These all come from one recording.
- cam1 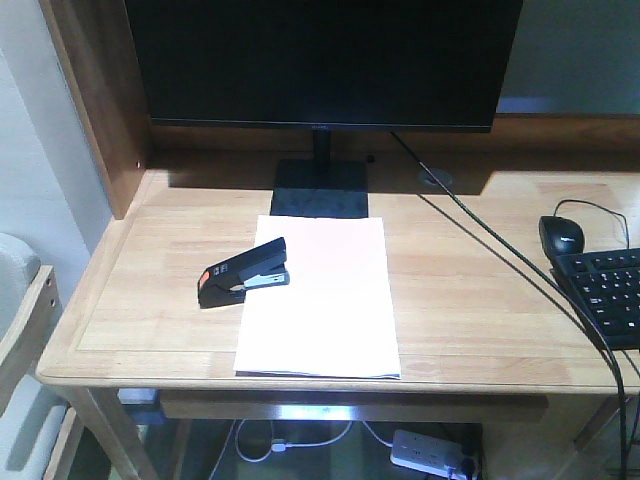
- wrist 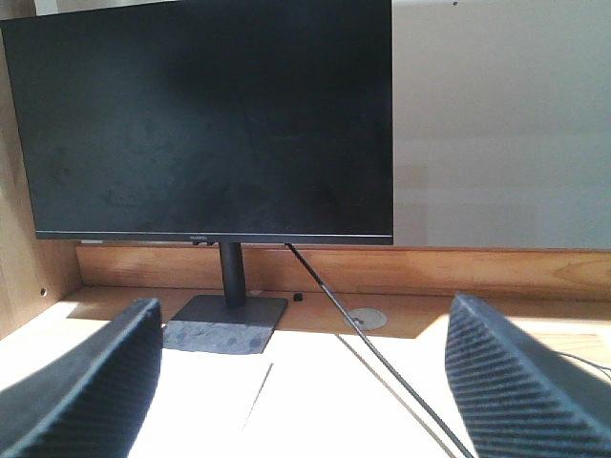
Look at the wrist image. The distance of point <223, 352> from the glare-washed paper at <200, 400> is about 4.1 inches.
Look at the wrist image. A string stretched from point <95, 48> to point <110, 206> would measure 8.6 inches.
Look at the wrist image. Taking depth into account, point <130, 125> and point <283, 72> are 9.0 inches apart.
